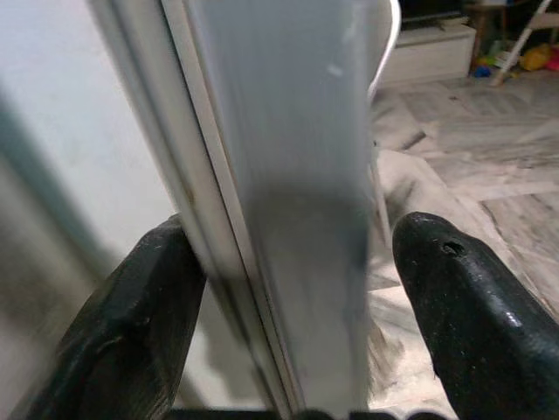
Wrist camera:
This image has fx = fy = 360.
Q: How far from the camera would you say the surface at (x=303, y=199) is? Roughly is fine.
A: The surface at (x=303, y=199) sits about 0.08 m away.
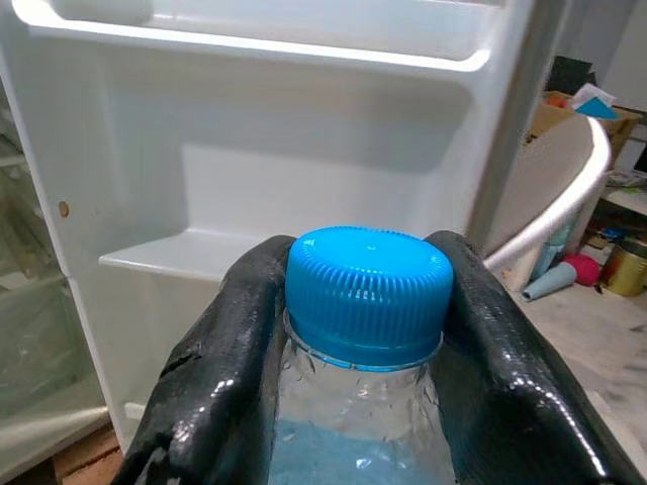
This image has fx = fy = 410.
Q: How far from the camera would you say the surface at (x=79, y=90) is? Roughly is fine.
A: The surface at (x=79, y=90) sits about 0.37 m away.
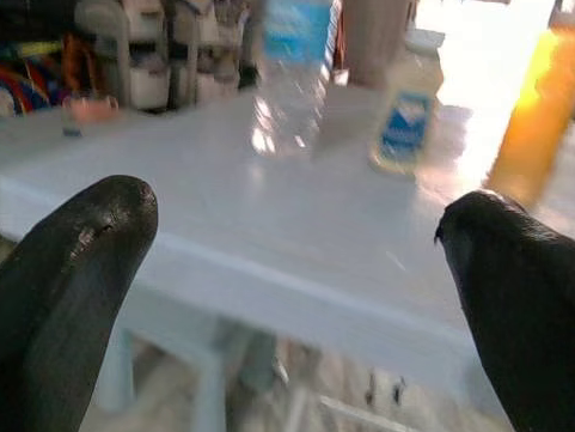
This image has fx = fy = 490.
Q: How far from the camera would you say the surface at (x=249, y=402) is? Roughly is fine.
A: The surface at (x=249, y=402) sits about 1.15 m away.
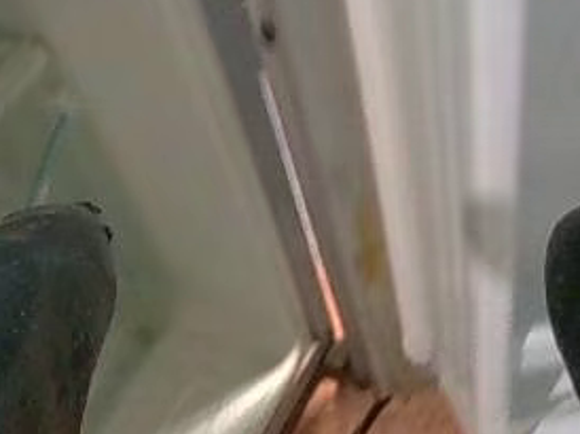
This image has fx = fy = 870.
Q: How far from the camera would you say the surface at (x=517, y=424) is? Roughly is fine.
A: The surface at (x=517, y=424) sits about 0.36 m away.
